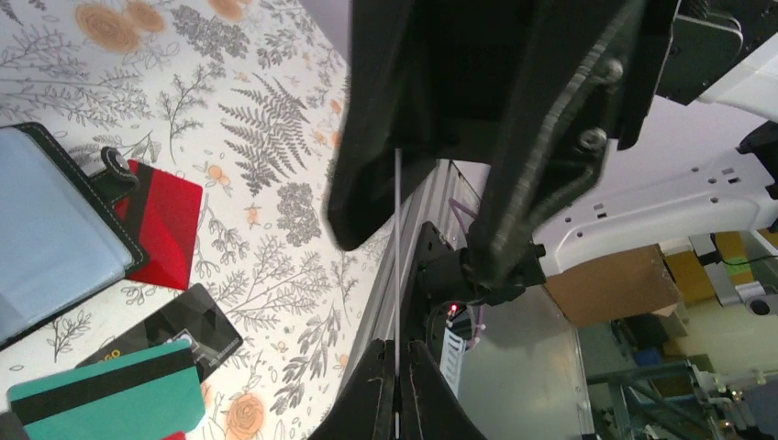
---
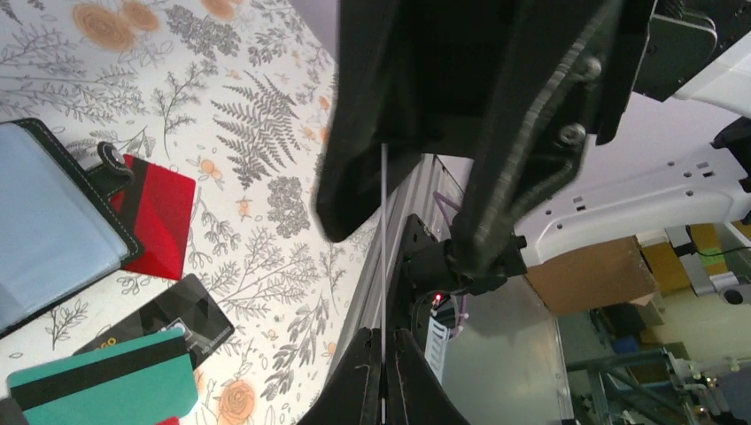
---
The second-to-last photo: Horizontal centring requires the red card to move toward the right.
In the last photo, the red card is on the left.
